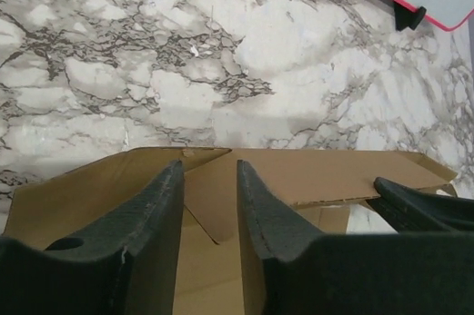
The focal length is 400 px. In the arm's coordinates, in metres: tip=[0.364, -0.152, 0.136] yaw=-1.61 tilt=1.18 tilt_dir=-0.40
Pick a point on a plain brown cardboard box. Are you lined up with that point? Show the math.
Plain brown cardboard box: pixel (317, 178)
Spot straight below the gripper: (83, 176)
Gap right in the image ≈ 0.082 m
Gap up in the image ≈ -0.002 m
Image right, in the arm's axes = (cos(yaw), sin(yaw)) = (cos(-1.61), sin(-1.61)) = (-0.039, -0.999)
Image up, in the arm's axes = (-sin(yaw), cos(yaw)) = (0.999, -0.039)
Move = gap right × image right + gap up × image up = 0.082 × (-0.039, -0.999) + (-0.002) × (0.999, -0.039) = (-0.005, -0.082) m
Target = tip + move = (0.364, -0.152) + (-0.005, -0.082) = (0.359, -0.234) m
Length of the move = √((-0.005)² + (-0.082)²) = 0.082 m
Lined up (within 0.02 m)? 0.082 ≥ 0.02, so no
